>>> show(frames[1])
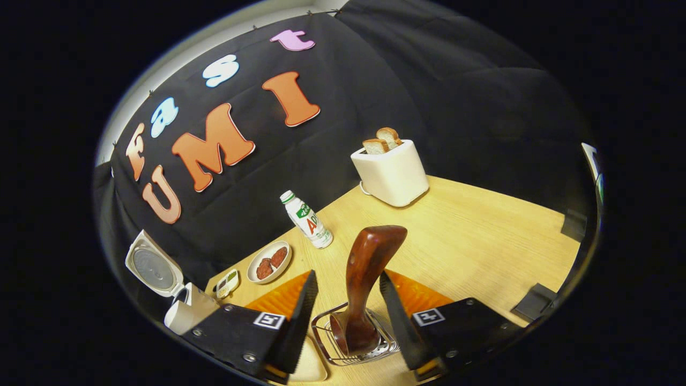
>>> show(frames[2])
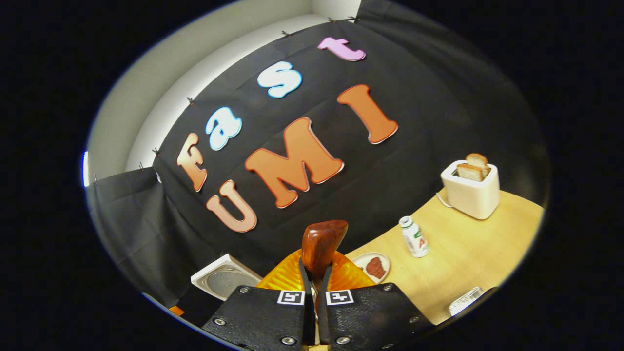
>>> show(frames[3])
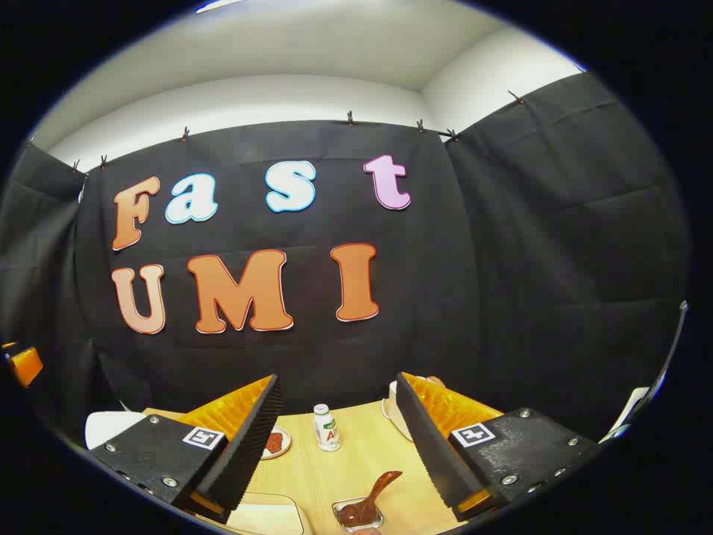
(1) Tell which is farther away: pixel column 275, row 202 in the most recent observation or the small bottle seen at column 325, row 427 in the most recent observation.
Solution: pixel column 275, row 202 in the most recent observation
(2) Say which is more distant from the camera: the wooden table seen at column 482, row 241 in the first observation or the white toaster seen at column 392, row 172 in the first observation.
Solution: the white toaster
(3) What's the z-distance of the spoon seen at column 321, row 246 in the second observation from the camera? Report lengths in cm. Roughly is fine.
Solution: 9 centimeters
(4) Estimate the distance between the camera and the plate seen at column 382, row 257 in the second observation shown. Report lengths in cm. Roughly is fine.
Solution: 48 centimeters
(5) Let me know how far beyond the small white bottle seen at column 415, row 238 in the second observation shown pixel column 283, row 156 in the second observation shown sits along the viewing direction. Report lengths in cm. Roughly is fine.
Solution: 32 centimeters
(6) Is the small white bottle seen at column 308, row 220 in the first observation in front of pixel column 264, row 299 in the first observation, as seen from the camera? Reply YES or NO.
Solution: NO
